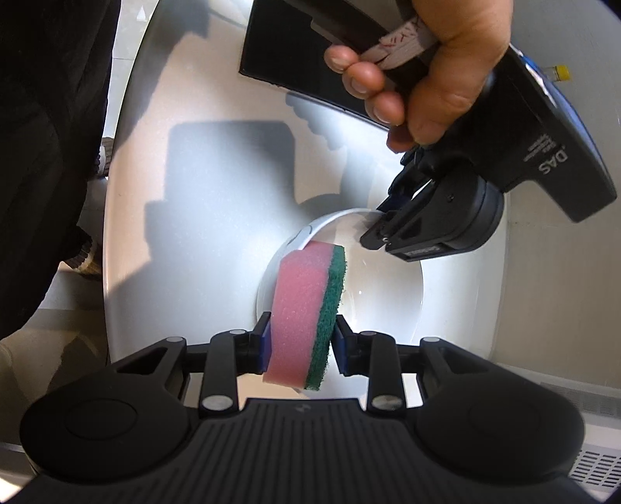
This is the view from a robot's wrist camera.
farther target (pixel 339,252, pixel 177,456):
Pixel 339,252.
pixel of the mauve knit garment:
No mauve knit garment visible.
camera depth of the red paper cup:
Not found.
pixel 298,325 z distance from camera:
0.12 m.
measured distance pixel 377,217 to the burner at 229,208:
Burner not found.
the bowl depth value:
0.26 m.
